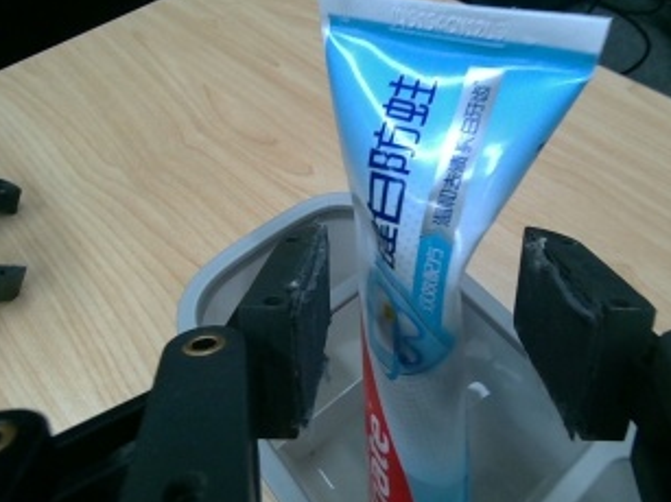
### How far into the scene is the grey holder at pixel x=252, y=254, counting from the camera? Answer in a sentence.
The grey holder at pixel x=252, y=254 sits 15.6 cm from the camera.

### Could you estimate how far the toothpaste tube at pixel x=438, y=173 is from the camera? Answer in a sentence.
The distance from the camera to the toothpaste tube at pixel x=438, y=173 is 9.0 cm.

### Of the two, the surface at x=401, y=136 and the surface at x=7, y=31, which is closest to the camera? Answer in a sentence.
Measured from the camera, the closer of the surface at x=401, y=136 and the surface at x=7, y=31 is the surface at x=401, y=136.

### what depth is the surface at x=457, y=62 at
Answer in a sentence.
In camera coordinates, the surface at x=457, y=62 has a depth of 8.7 cm.

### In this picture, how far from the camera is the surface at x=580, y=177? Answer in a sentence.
Relative to the camera, the surface at x=580, y=177 sits at a depth of 29.6 cm.

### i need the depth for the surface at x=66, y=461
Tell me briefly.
The surface at x=66, y=461 sits 6.6 cm from the camera.

